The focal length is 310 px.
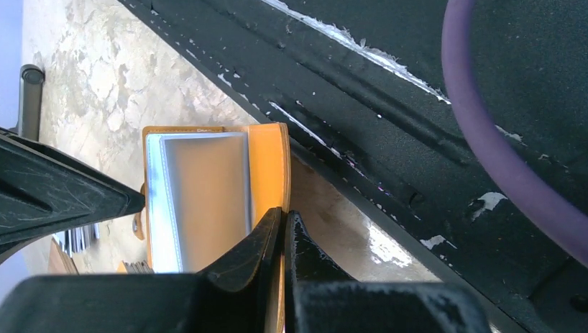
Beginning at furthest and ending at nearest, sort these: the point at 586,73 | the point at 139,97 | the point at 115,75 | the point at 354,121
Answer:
the point at 115,75
the point at 139,97
the point at 354,121
the point at 586,73

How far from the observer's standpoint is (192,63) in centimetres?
24.6

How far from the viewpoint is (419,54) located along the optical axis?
13.1 cm

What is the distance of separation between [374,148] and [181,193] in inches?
4.07

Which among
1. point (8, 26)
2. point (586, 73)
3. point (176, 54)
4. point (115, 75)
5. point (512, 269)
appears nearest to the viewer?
point (586, 73)

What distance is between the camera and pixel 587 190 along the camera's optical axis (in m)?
0.101

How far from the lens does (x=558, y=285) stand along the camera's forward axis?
107 mm

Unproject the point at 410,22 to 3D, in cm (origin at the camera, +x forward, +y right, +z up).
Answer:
(13.2, 5.1, 6.2)

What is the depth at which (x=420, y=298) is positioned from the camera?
0.032m

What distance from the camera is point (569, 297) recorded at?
4.13 inches

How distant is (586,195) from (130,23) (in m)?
0.366

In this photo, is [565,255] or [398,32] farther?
[398,32]

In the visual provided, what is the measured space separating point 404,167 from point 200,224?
0.112 m

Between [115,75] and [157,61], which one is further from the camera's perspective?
[115,75]

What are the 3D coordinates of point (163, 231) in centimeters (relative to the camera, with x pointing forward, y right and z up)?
(16.8, -7.0, -3.5)

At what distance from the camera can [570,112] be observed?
10.2 cm

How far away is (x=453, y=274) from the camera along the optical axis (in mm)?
135

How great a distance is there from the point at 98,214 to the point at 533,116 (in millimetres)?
208

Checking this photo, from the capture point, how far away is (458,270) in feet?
0.434

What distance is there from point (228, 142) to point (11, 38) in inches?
25.95

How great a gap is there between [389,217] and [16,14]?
73.8 centimetres

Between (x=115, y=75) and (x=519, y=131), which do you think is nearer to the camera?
(x=519, y=131)

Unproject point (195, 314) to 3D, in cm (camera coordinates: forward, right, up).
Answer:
(3.6, -1.1, -1.7)
